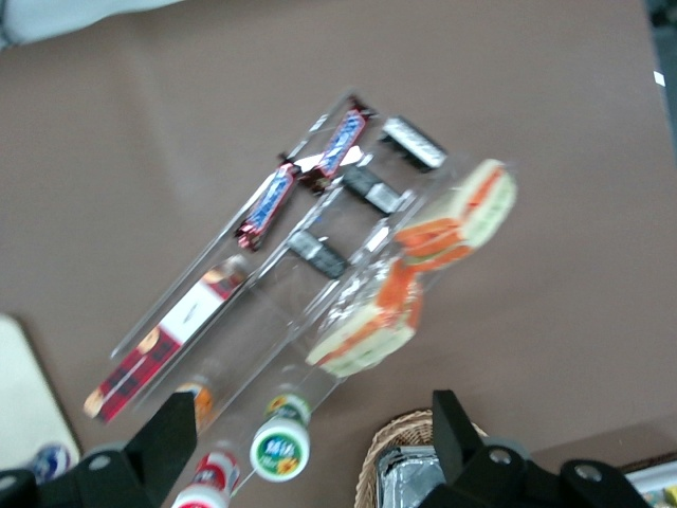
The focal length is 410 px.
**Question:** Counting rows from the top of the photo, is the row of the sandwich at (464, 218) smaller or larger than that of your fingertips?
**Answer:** Smaller.

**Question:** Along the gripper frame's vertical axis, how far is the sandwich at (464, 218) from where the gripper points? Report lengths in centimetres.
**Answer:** 5.8 up

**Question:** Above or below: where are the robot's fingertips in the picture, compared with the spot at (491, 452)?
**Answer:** Above.

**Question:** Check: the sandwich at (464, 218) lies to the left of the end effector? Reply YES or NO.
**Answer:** NO.

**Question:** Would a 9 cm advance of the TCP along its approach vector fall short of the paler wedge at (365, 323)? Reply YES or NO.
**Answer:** YES.

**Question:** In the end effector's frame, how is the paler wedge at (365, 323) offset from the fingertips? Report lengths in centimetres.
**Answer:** 2.9 to the right; 3.7 down; 21.5 forward

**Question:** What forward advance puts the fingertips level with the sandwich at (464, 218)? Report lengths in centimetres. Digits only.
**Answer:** 21.6

